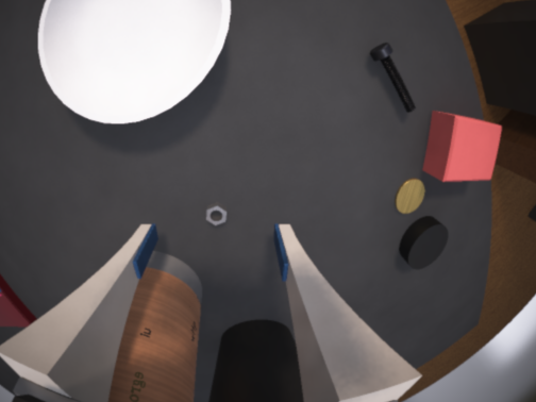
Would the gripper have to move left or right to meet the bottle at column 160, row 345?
left
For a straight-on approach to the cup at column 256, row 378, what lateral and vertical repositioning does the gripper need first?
1.9 cm right; 7.9 cm down
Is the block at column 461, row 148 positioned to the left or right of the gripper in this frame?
right
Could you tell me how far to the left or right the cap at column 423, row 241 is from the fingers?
12.8 cm right
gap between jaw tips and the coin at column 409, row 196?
11.5 cm
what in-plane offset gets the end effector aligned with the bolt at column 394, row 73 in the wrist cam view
8.6 cm right; 7.4 cm up
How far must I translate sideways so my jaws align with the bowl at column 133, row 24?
3.5 cm left
